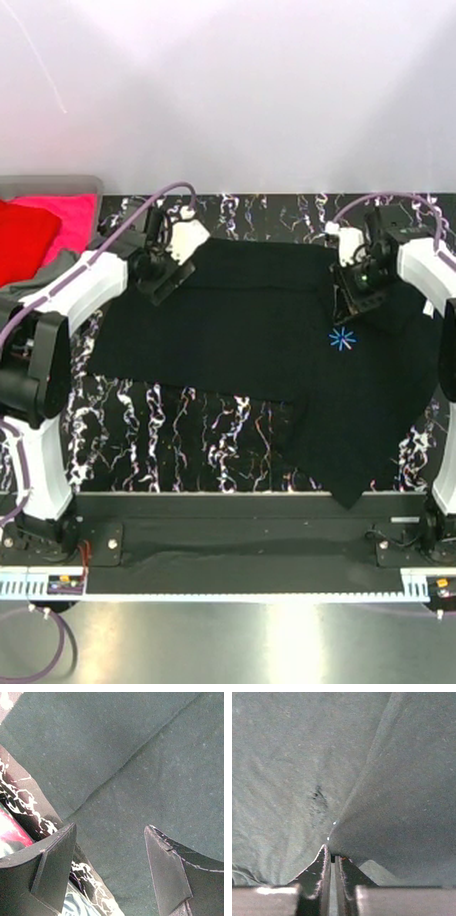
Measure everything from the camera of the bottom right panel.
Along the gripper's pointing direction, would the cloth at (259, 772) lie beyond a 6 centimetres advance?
Yes.
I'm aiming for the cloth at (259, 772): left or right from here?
Left.
